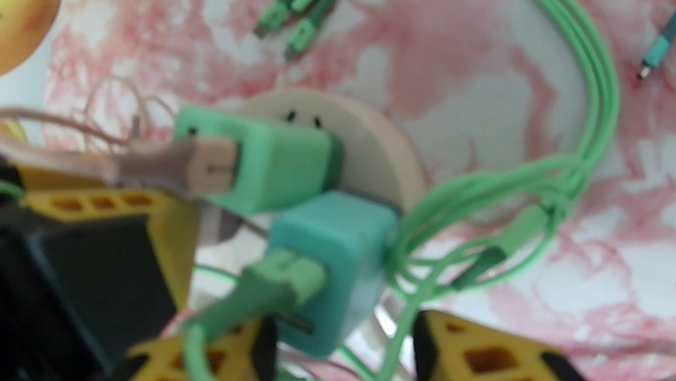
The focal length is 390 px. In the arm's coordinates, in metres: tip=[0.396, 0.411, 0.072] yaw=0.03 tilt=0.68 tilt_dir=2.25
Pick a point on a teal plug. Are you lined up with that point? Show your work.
Teal plug: pixel (334, 268)
Going straight down, the gripper lands at: (355, 331)
Error right in the image: about -0.004 m
Error up in the image: about 0.019 m
Image right, in the arm's axes = (cos(yaw), sin(yaw)) = (cos(0.03), sin(0.03)) = (1.000, 0.030)
Image up, in the arm's axes = (-sin(yaw), cos(yaw)) = (-0.030, 1.000)
Move = error right * image right + error up * image up = -0.004 * (1.000, 0.030) + 0.019 * (-0.030, 1.000) = (-0.005, 0.019) m
Goal = tip + move = (0.396, 0.411) + (-0.005, 0.019) = (0.391, 0.430) m
Length of the move = sqrt((-0.005)^2 + 0.019^2) = 0.01965 m
Lined up (within 0.02 m)? 0.01965 < 0.02, so yes
